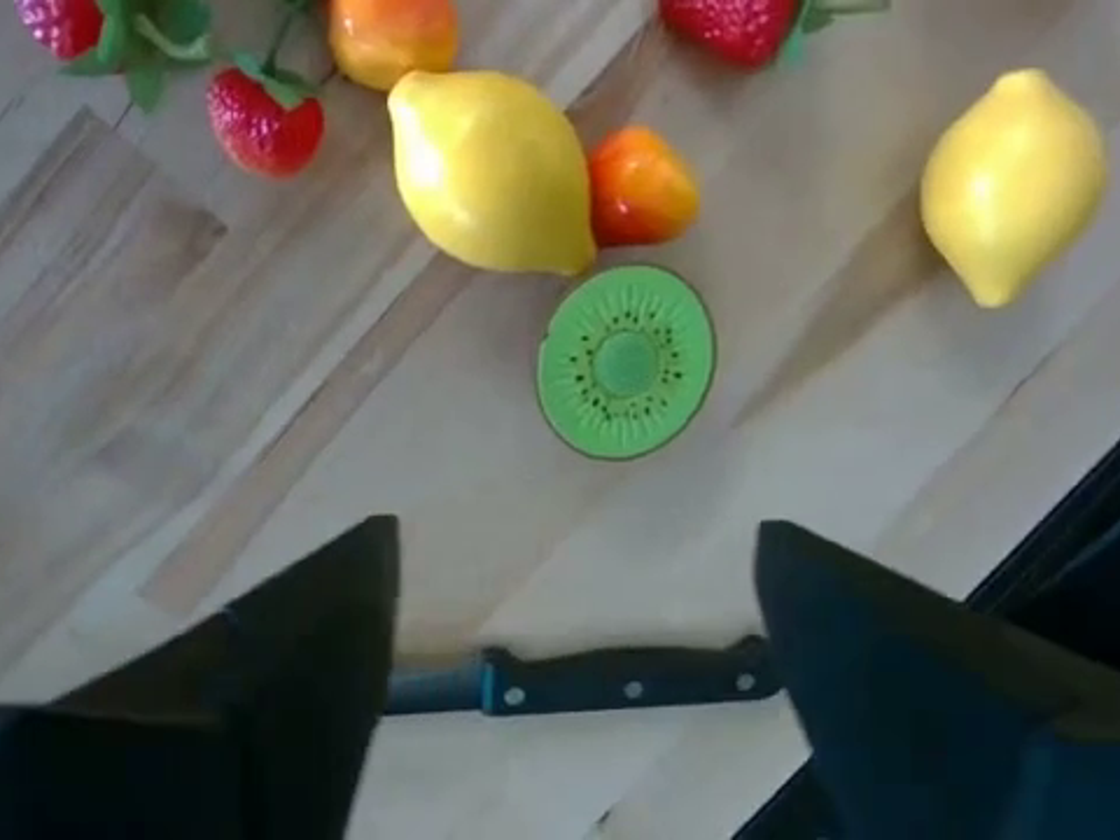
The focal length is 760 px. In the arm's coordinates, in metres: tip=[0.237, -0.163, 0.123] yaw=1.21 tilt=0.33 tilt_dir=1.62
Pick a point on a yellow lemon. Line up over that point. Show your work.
Yellow lemon: at (1016, 171)
Spot straight below the gripper: (419, 407)
Error right in the image: about 0.154 m
Error up in the image: about 0.066 m
Image right, in the arm's axes = (cos(yaw), sin(yaw)) = (cos(1.21), sin(1.21)) = (0.353, 0.936)
Image up, in the arm's axes = (-sin(yaw), cos(yaw)) = (-0.936, 0.353)
Move = error right * image right + error up * image up = 0.154 * (0.353, 0.936) + 0.066 * (-0.936, 0.353) = (-0.007, 0.167) m
Goal = tip + move = (0.237, -0.163) + (-0.007, 0.167) = (0.230, 0.004) m
Length of the move = sqrt((-0.007)^2 + 0.167^2) = 0.167 m
Already lined up (within 0.02 m)? 0.167 >= 0.02, so no
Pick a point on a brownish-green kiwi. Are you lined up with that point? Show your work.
Brownish-green kiwi: at (626, 362)
Spot straight below the gripper: (419, 407)
Error right in the image: about 0.047 m
Error up in the image: about 0.017 m
Image right, in the arm's axes = (cos(yaw), sin(yaw)) = (cos(1.21), sin(1.21)) = (0.353, 0.936)
Image up, in the arm's axes = (-sin(yaw), cos(yaw)) = (-0.936, 0.353)
Move = error right * image right + error up * image up = 0.047 * (0.353, 0.936) + 0.017 * (-0.936, 0.353) = (0.001, 0.050) m
Goal = tip + move = (0.237, -0.163) + (0.001, 0.050) = (0.238, -0.113) m
Length of the move = sqrt(0.001^2 + 0.050^2) = 0.050 m
Lined up (within 0.02 m)? 0.050 >= 0.02, so no
